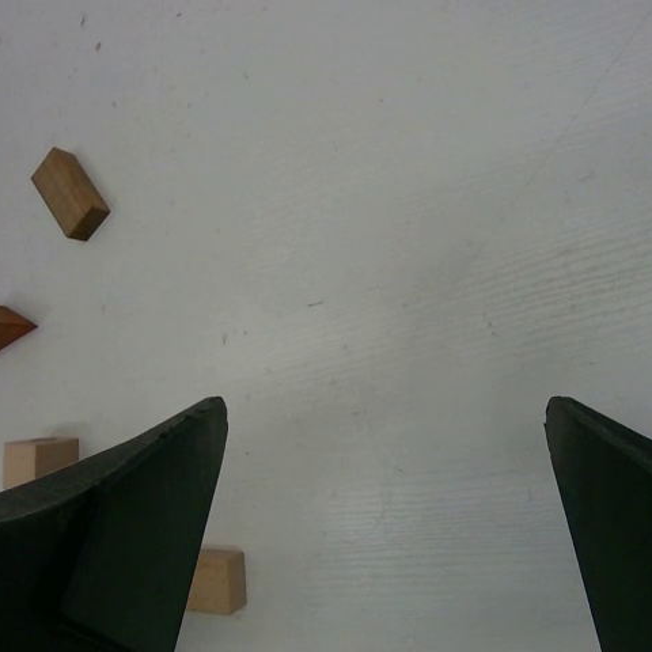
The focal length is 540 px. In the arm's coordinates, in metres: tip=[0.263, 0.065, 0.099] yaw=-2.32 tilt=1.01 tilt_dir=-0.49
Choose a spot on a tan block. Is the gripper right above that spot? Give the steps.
Tan block: at (218, 591)
Going straight down, the gripper lands at: (480, 391)
Error right in the picture ≈ -0.140 m
Error up in the picture ≈ -0.107 m
Picture right, in the arm's axes = (cos(yaw), sin(yaw)) = (cos(-2.32), sin(-2.32)) = (-0.681, -0.732)
Picture up, in the arm's axes = (-sin(yaw), cos(yaw)) = (0.732, -0.681)
Move = error right * picture right + error up * picture up = -0.140 * (-0.681, -0.732) + (-0.107) * (0.732, -0.681) = (0.017, 0.175) m
New position = tip + move = (0.263, 0.065) + (0.017, 0.175) = (0.280, 0.240) m
Length of the move = sqrt(0.017^2 + 0.175^2) = 0.176 m
Lined up (within 0.02 m)? 0.176 >= 0.02, so no
